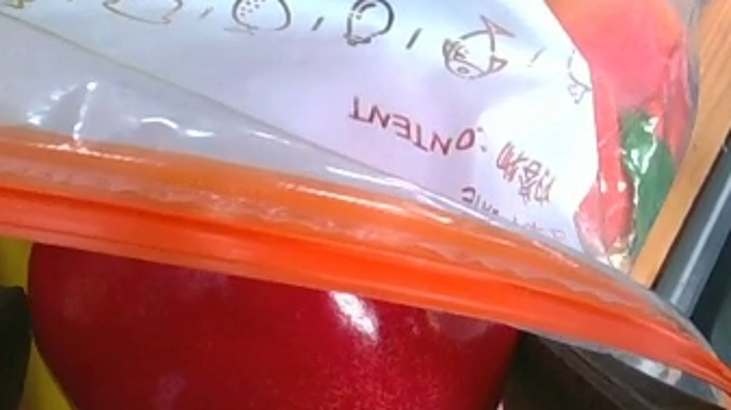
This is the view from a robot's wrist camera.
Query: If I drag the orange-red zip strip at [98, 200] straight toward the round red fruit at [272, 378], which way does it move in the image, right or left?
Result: Right
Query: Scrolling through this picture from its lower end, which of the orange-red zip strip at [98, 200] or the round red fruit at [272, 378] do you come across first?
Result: The round red fruit
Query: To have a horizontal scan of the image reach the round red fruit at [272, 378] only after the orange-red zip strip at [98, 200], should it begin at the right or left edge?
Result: Left
